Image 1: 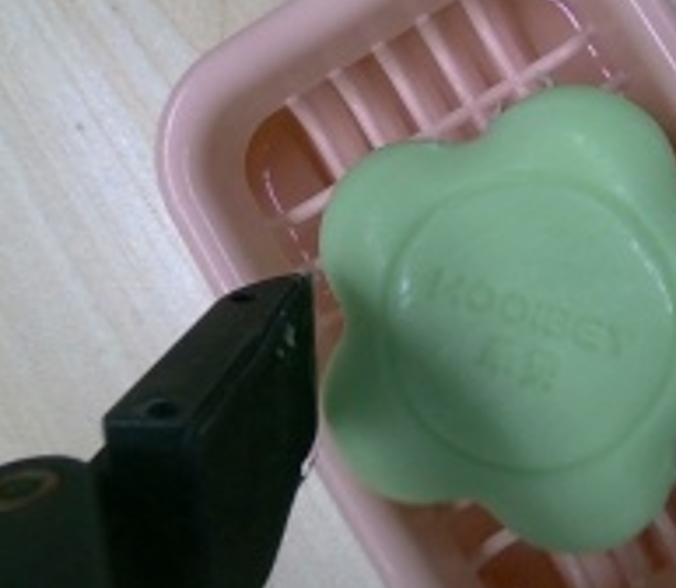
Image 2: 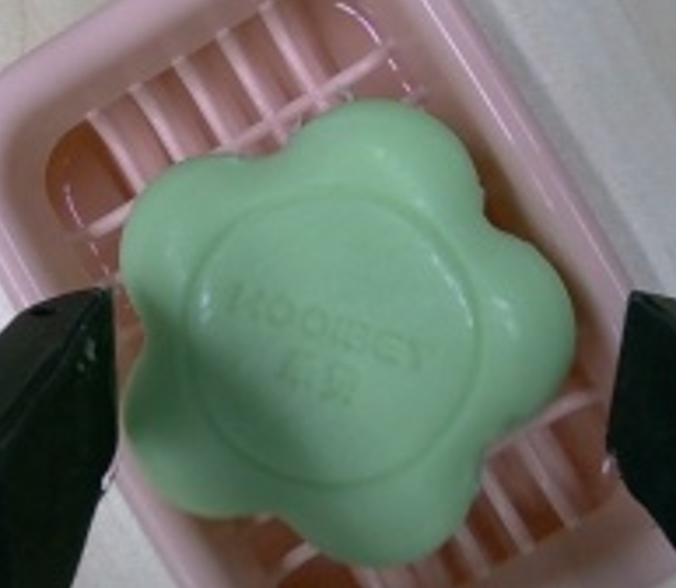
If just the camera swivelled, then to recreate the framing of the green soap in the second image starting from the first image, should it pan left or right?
right

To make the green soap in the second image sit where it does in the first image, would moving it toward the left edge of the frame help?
no

